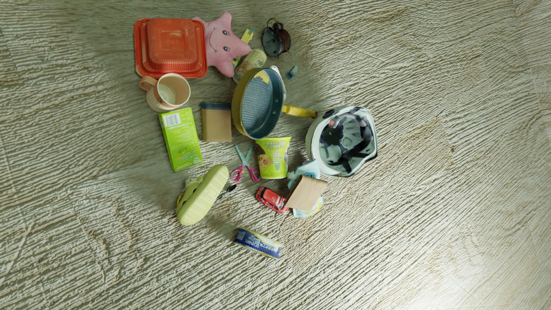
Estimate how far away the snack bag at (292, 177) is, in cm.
121.9
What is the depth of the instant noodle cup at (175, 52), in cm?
102.8
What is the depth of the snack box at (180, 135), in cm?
104.7
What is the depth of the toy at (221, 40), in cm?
112.9
